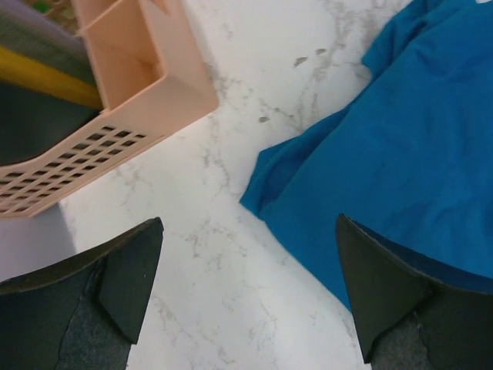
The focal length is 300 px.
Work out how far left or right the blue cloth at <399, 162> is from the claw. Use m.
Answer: 0.11 meters right
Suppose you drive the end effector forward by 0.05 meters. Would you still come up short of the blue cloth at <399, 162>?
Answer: yes
